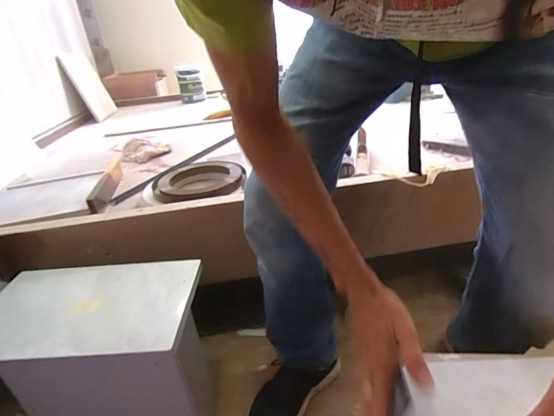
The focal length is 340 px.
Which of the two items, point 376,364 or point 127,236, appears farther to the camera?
point 127,236

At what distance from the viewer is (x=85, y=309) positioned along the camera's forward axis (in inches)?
21.37

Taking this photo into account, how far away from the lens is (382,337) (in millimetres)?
396

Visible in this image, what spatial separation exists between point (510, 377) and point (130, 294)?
55.4 cm

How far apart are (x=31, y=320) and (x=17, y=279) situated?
156mm

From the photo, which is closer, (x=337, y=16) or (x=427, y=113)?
(x=337, y=16)

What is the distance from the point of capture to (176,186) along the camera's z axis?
2.777 feet

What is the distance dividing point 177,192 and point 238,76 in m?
0.537

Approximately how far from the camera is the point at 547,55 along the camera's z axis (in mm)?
391

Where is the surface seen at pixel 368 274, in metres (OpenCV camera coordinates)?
(0.114, 0.082, 0.418)

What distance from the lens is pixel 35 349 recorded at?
1.551 ft

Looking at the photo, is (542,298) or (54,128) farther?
(54,128)

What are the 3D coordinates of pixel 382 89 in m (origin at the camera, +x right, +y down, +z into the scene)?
(0.151, -0.170, 0.485)

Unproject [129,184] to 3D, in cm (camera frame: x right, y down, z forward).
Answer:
(-45.0, -7.1, 102.8)

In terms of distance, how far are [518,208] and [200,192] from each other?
0.618 meters

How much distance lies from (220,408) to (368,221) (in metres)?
0.517

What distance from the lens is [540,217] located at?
0.397 meters

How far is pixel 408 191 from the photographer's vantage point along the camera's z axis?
0.794 m

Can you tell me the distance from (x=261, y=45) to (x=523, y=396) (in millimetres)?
483

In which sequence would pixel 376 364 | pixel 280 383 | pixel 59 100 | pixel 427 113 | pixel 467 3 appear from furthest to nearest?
pixel 59 100 > pixel 427 113 > pixel 280 383 > pixel 376 364 > pixel 467 3

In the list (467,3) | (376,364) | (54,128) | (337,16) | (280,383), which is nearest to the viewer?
(467,3)

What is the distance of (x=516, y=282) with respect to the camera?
1.464ft

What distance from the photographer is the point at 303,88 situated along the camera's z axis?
1.632ft
